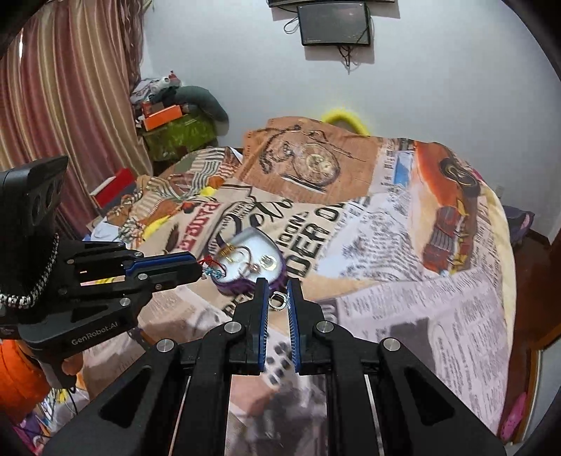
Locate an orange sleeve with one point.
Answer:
(17, 371)

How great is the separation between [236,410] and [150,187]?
0.988 meters

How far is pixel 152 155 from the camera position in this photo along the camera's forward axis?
154.4cm

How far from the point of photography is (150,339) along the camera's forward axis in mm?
223

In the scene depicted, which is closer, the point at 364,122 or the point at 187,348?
the point at 187,348

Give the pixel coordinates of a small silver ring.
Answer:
[277, 301]

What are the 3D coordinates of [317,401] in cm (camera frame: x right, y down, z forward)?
(3.8, 14.6, 14.3)

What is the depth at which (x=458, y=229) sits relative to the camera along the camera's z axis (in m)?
0.338

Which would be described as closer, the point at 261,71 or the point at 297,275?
the point at 297,275

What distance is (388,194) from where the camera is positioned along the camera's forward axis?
0.376 metres

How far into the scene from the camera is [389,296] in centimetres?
21.1

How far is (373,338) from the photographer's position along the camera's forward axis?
7.28 inches

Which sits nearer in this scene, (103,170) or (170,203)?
(170,203)

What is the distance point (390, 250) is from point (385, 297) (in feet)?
0.274

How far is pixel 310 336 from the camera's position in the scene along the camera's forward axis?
0.248 ft

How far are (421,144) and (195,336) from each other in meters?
0.779

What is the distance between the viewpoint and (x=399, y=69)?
789 millimetres

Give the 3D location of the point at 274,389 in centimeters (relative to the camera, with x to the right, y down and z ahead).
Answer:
(0.1, 14.1, 15.7)

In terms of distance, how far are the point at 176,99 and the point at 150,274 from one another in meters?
1.563
